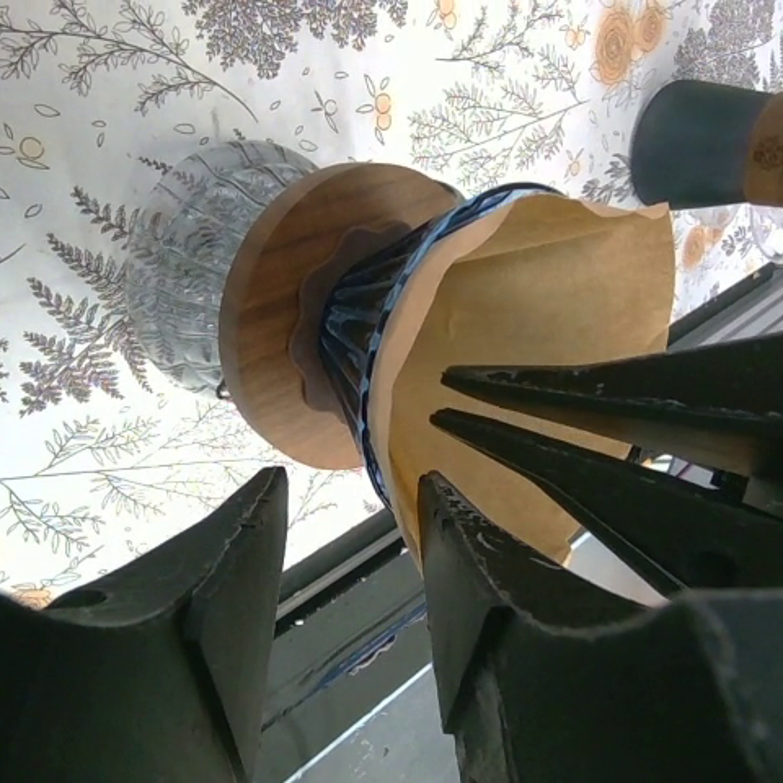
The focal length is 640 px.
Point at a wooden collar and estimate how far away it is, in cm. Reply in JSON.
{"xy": [266, 310], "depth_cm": 17.8}
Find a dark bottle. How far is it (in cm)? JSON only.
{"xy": [723, 142], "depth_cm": 40.8}
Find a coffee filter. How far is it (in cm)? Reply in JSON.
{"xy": [553, 294], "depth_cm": 19.0}
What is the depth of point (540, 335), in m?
0.197
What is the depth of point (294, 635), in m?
0.388
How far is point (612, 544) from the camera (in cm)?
11.9
